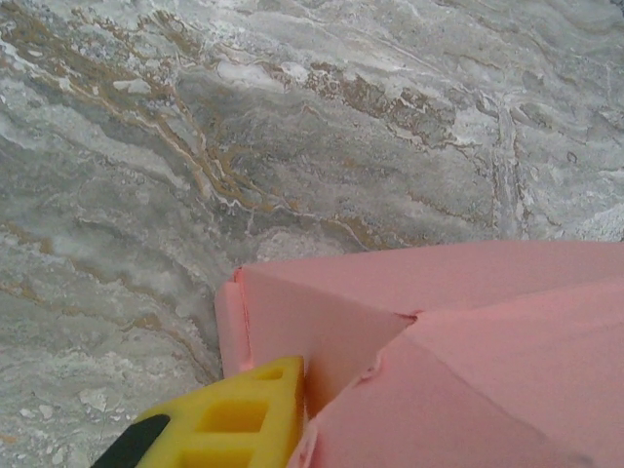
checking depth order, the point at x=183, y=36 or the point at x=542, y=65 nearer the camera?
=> The point at x=183, y=36.
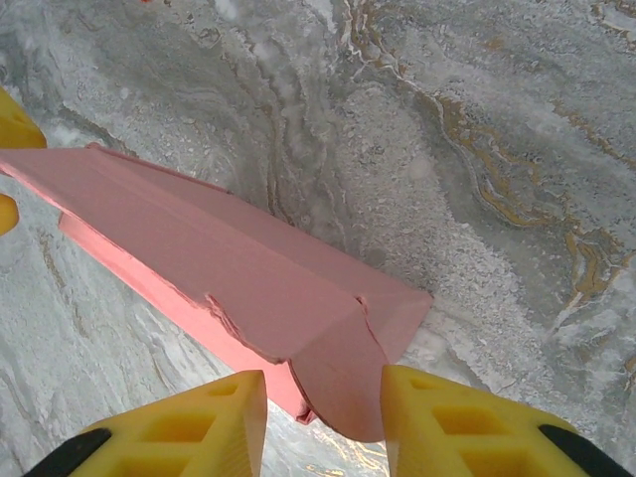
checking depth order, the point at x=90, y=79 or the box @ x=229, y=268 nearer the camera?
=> The box @ x=229, y=268.
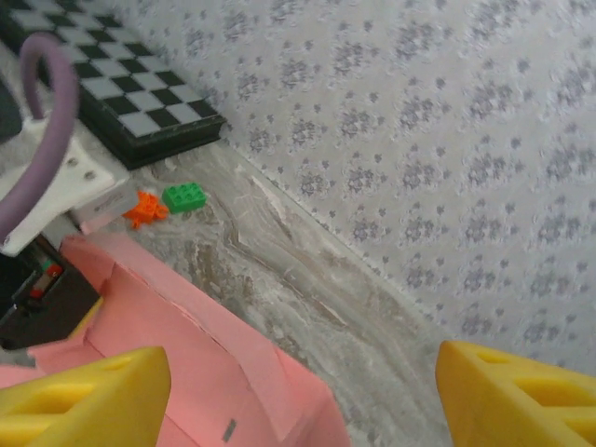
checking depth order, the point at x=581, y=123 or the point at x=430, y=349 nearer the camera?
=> The point at x=581, y=123.
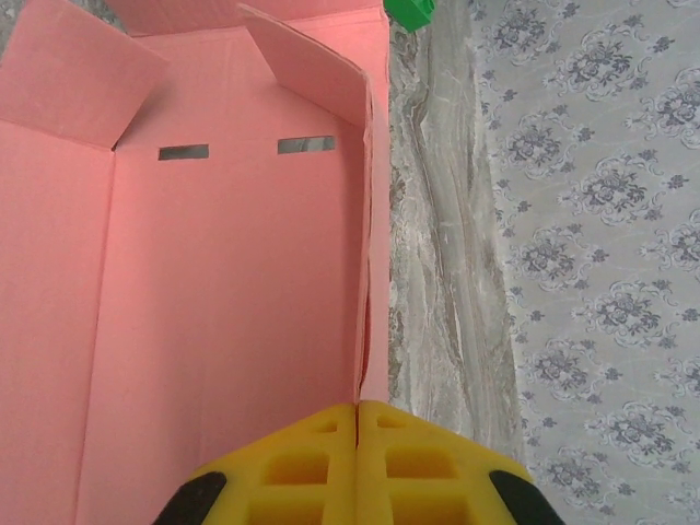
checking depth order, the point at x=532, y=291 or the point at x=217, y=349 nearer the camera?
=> The point at x=217, y=349.
